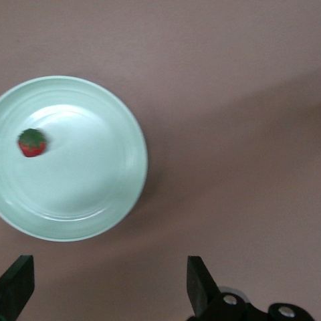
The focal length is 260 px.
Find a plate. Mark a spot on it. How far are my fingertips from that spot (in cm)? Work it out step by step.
Where the fingertips would meet: at (111, 261), depth ≈ 16.4 cm
Plate: at (89, 176), depth ≈ 32.4 cm
Forward = object depth - fingertip depth = 32.4 - 16.4 = 16.0 cm
Right of the fingertips ≈ -3.8 cm
Down from the fingertips ≈ -4.5 cm
Straight-line distance = √(forward² + right² + down²) = √(16.0² + (-3.8)² + (-4.5)²) = 17.0 cm
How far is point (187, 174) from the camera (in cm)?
34.1
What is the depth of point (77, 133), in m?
0.313
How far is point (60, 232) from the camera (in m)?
0.327
